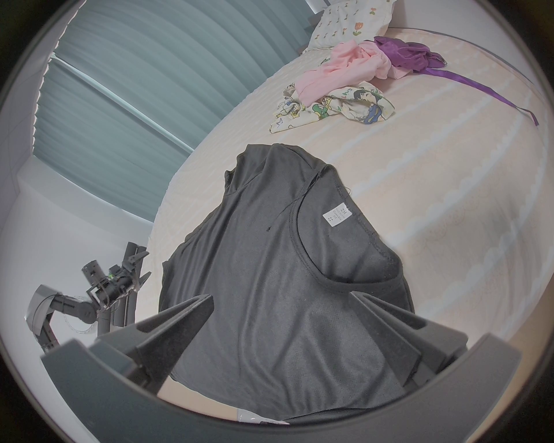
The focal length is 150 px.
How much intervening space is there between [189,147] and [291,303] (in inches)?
70.47

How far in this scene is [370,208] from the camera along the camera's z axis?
0.157m

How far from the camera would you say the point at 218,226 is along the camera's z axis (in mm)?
313

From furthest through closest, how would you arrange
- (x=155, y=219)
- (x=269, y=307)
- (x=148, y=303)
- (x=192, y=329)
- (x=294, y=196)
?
(x=155, y=219) > (x=148, y=303) > (x=294, y=196) > (x=269, y=307) > (x=192, y=329)

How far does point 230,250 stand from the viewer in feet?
0.885

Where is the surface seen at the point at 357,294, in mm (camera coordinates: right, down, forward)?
(52, 47, 84)

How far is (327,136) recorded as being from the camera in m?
0.239

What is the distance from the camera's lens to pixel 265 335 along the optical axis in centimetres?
16.4

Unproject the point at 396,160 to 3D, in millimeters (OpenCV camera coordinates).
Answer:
(156, -80, 153)

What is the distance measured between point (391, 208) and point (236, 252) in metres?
0.242

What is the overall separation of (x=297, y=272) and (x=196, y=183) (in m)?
0.608

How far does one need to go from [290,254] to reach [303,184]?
0.108 m

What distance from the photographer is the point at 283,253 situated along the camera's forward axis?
0.203 meters

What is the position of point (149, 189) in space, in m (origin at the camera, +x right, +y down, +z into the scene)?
(-1.742, -0.444, 1.633)

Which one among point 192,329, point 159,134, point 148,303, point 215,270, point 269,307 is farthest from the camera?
point 159,134

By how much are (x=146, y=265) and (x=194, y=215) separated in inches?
25.07

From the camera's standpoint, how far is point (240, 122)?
1.989 feet

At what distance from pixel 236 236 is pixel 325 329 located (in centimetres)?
20.9

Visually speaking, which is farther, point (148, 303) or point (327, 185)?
point (148, 303)

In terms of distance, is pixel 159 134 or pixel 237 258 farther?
pixel 159 134

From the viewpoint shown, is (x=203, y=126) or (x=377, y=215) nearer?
(x=377, y=215)

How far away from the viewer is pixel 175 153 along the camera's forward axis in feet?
4.543

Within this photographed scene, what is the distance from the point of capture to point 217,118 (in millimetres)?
1236
